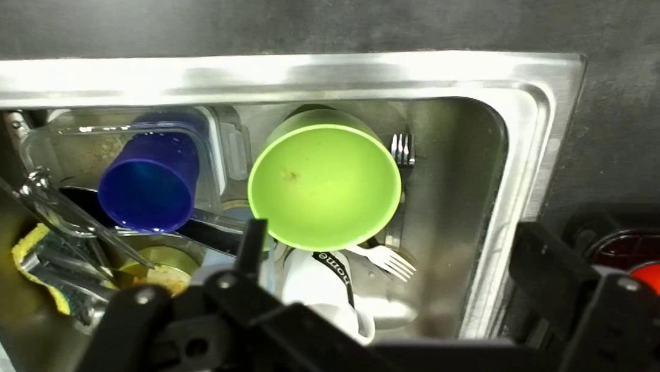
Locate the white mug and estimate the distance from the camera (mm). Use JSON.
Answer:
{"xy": [305, 281], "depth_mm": 502}

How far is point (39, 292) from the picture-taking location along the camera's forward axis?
50.1 centimetres

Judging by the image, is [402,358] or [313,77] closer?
[402,358]

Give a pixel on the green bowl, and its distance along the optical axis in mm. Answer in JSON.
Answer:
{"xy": [325, 184], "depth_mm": 476}

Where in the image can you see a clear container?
(213, 151)

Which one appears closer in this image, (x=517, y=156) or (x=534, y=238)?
(x=534, y=238)

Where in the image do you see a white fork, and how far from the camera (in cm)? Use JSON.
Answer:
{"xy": [390, 262], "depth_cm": 57.0}

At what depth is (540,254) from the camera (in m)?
0.14

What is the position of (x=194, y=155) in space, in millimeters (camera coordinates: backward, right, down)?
(-443, -137, -31)

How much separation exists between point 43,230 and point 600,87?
0.54 meters

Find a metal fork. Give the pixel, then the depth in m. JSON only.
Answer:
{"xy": [403, 150], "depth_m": 0.491}

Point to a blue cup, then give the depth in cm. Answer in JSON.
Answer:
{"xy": [150, 178], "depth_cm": 42.9}

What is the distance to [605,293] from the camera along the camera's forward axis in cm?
11.3

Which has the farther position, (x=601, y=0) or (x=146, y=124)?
(x=146, y=124)

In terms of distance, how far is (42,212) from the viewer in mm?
434

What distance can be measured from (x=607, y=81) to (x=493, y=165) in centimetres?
9.9

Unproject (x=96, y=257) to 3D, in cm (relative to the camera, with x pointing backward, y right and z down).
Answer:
(-50.8, -27.4, 8.4)

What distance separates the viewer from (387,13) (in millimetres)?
304

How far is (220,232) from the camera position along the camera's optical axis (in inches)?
17.31

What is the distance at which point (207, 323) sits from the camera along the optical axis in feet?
0.35

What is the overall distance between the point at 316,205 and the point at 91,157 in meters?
0.25

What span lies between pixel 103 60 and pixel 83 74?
1.8cm

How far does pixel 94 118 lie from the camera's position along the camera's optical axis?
0.45 m
